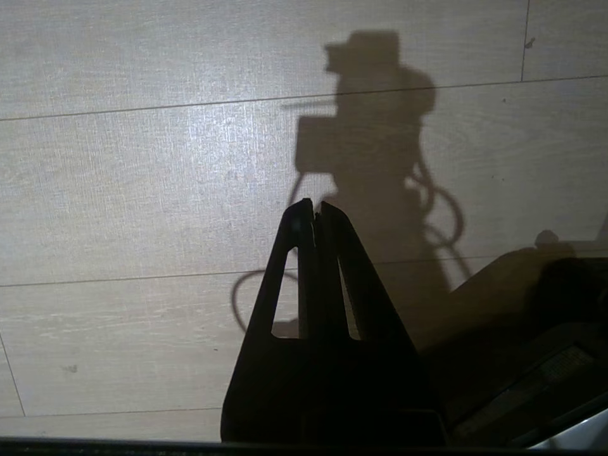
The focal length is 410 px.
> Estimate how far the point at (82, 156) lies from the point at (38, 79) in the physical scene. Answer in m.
0.09 m.
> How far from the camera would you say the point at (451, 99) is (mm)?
458 mm.
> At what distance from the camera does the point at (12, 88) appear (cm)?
43 cm.
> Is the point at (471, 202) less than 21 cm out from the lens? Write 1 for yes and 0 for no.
0
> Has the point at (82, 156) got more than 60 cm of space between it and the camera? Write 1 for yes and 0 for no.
0
